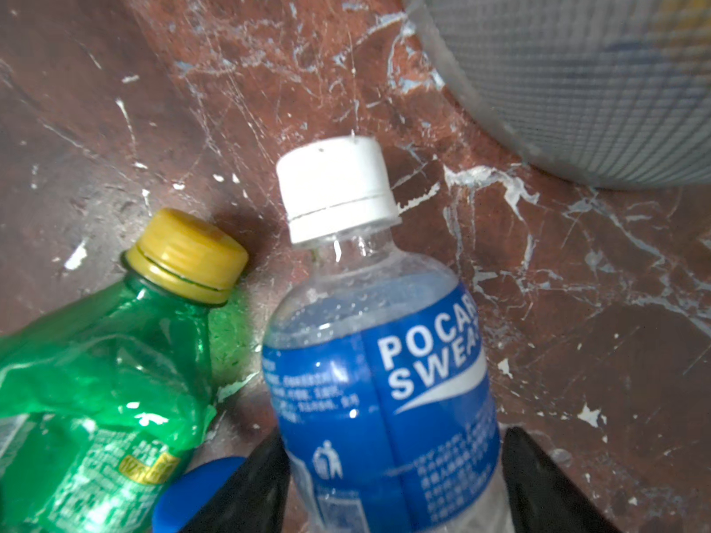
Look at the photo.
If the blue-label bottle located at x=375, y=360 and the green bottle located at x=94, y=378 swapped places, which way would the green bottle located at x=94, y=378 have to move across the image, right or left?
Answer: right
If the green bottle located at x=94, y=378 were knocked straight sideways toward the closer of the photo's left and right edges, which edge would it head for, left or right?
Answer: left
